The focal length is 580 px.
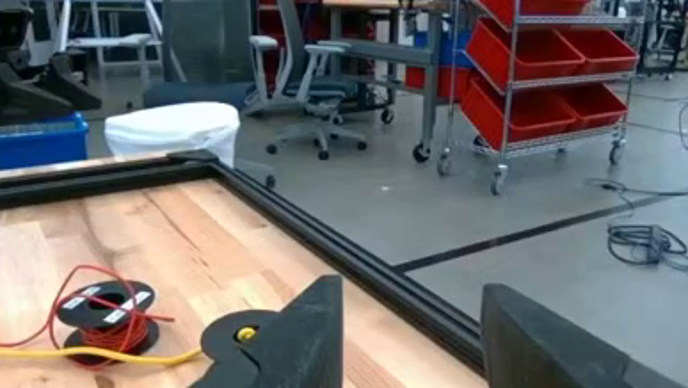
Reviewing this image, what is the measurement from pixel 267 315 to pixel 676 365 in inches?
67.18

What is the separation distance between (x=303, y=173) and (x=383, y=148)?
0.759 meters

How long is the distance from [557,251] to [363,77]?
222.4 centimetres

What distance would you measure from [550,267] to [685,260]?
60.4cm

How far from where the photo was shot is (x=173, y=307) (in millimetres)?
489

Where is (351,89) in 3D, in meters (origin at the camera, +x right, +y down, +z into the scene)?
(0.054, -0.721, 4.024)

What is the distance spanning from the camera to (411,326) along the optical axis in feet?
1.510

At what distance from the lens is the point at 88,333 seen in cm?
40.9

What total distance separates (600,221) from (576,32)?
1267mm

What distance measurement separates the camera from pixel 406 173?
11.329 ft

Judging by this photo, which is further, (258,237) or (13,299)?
(258,237)

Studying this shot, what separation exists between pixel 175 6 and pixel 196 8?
11.8cm

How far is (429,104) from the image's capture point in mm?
3618

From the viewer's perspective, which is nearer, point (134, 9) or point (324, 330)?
point (324, 330)

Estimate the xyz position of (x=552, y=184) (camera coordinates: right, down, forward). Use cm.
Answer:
(121.4, -5.6, 331.2)

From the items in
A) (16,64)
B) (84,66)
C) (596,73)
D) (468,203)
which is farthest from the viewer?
(596,73)

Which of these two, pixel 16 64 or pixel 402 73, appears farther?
pixel 402 73

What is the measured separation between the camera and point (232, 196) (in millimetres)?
748

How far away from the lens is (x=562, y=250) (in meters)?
2.445

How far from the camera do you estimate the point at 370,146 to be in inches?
157.82

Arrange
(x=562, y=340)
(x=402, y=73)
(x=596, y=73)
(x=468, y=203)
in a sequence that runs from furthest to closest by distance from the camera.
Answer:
1. (x=402, y=73)
2. (x=596, y=73)
3. (x=468, y=203)
4. (x=562, y=340)

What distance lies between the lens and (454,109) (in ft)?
11.743

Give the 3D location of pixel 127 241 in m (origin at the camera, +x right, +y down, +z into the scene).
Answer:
(-0.230, 0.050, 0.617)
